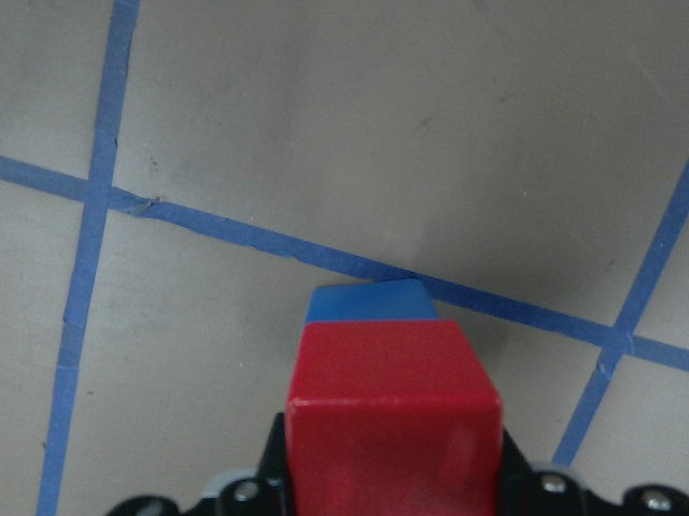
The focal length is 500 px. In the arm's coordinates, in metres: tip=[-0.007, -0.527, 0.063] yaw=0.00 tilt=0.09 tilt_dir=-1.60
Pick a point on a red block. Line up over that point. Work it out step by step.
Red block: at (393, 421)
Going straight down, the gripper lands at: (374, 355)
Error right in the image ≈ 0.000 m
Error up in the image ≈ 0.028 m, after correcting for the viewing angle (in raw pixels, the point is below the landing spot)
Image right, in the arm's axes = (cos(yaw), sin(yaw)) = (cos(0.00), sin(0.00)) = (1.000, 0.000)
Image up, in the arm's axes = (-sin(yaw), cos(yaw)) = (0.000, 1.000)
Move = error right × image right + error up × image up = 0.000 × (1.000, 0.000) + 0.028 × (0.000, 1.000) = (0.000, 0.028) m
Target = tip + move = (-0.007, -0.527) + (0.000, 0.028) = (-0.007, -0.499) m
Length of the move = √(0.000² + 0.028²) = 0.028 m
Lined up before moving (within 0.02 m)? 0.028 ≥ 0.02, so no
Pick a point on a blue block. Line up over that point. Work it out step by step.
Blue block: at (403, 300)
Going straight down, the gripper lands at: (374, 355)
Error right in the image ≈ 0.011 m
Error up in the image ≈ 0.034 m
Image right, in the arm's axes = (cos(yaw), sin(yaw)) = (cos(0.00), sin(0.00)) = (1.000, 0.000)
Image up, in the arm's axes = (-sin(yaw), cos(yaw)) = (0.000, 1.000)
Move = error right × image right + error up × image up = 0.011 × (1.000, 0.000) + 0.034 × (0.000, 1.000) = (0.011, 0.034) m
Target = tip + move = (-0.007, -0.527) + (0.011, 0.034) = (0.004, -0.493) m
Length of the move = √(0.011² + 0.034²) = 0.036 m
Lined up before moving (within 0.02 m)? 0.036 ≥ 0.02, so no
